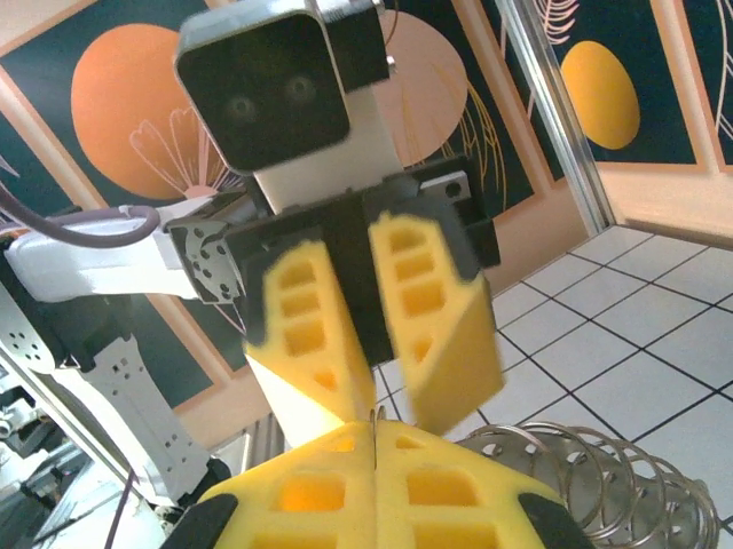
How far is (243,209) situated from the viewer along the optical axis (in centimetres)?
27.7

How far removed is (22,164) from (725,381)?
97.0 centimetres

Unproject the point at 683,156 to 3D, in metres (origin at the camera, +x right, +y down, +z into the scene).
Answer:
(0.440, -0.171, 0.622)

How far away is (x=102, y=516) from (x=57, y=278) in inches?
29.47

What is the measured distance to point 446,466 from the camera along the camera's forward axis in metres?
0.071

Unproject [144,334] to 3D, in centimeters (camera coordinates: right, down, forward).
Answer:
(-39.2, 9.8, 79.8)

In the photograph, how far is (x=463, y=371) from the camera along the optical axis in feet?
0.346

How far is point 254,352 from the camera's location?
116 millimetres

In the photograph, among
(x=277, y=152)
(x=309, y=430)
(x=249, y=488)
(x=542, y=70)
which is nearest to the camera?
(x=249, y=488)

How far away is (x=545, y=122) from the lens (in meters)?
0.815

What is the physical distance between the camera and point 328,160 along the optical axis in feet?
0.532

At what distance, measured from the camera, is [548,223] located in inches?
34.21

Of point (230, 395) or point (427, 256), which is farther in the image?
point (230, 395)

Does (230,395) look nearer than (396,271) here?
No

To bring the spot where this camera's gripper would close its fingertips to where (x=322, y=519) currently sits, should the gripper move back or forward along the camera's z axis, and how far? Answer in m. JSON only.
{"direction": "back", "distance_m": 0.035}

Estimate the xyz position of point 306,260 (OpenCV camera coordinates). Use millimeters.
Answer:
(-18, -6, 139)

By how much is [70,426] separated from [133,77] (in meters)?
0.551

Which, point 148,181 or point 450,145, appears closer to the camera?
point 148,181

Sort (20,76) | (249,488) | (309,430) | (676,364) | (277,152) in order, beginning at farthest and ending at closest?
(20,76) → (676,364) → (277,152) → (309,430) → (249,488)

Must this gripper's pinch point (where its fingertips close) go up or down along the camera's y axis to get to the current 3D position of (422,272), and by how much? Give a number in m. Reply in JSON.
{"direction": "up", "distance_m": 0.036}

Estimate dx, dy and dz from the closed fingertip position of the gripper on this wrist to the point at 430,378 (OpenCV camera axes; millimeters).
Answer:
(12, -13, 4)

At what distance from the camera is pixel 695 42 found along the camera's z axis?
51.9 centimetres

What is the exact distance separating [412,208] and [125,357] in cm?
40.6

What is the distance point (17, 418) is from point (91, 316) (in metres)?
1.111

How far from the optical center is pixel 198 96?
133mm

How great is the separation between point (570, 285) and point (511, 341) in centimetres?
14.7

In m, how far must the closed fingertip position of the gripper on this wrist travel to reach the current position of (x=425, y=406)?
0.013
